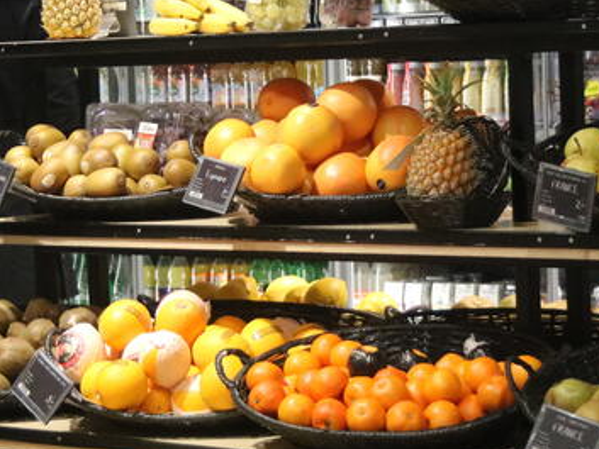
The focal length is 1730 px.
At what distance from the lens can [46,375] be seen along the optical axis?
11.5ft

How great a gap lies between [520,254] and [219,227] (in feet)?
2.20

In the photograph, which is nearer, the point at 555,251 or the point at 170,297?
the point at 555,251

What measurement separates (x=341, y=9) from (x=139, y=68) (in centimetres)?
333

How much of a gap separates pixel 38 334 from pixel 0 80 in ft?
4.47

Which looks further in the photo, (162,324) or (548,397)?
(162,324)

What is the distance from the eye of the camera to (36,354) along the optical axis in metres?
3.51

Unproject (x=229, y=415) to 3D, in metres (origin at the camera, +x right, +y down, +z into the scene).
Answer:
(-0.13, 0.37, 3.32)

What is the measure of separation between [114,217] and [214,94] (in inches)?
120

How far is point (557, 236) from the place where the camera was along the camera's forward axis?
9.84 ft

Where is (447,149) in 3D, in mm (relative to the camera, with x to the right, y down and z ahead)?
(266, -134, 3121)

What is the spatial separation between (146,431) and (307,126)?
26.7 inches

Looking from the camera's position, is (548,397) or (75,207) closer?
(548,397)

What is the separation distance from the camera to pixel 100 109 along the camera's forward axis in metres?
4.10

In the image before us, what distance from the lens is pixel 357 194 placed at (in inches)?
132

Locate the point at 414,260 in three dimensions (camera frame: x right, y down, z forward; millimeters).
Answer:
(217, 67, 3254)

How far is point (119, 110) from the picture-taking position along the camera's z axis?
4.05m

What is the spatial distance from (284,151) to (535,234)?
592 mm

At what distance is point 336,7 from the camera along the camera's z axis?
3.37m

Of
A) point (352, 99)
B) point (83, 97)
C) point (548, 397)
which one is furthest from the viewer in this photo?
point (83, 97)

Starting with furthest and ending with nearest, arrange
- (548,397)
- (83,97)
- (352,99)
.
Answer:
(83,97) → (352,99) → (548,397)

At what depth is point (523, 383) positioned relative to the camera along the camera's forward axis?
3152 mm

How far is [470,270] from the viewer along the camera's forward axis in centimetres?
613
